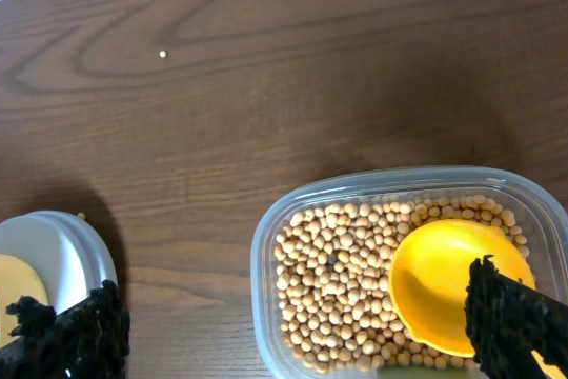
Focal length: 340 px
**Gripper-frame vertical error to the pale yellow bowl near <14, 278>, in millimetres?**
down by 90 mm

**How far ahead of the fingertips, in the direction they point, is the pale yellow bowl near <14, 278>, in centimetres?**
12 cm

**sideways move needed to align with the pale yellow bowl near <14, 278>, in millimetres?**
left by 197 mm

